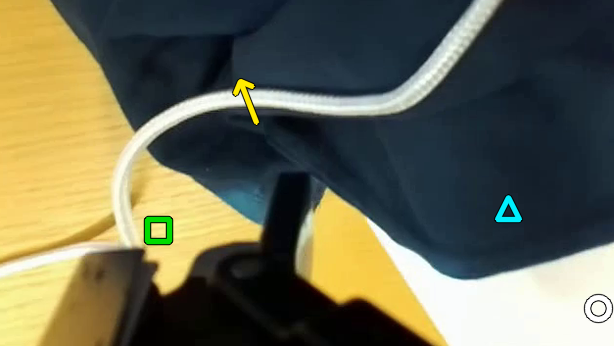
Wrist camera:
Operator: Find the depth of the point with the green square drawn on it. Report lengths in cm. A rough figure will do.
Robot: 37 cm
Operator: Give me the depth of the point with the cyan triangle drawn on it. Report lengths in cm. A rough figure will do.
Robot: 21 cm
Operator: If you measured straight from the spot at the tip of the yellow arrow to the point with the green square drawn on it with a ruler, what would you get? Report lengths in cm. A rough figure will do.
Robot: 16 cm
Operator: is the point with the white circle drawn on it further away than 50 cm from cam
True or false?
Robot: False
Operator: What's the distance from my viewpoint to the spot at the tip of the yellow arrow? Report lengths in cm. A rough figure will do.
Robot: 22 cm
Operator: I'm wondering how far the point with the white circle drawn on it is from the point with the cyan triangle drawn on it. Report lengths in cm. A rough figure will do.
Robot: 6 cm
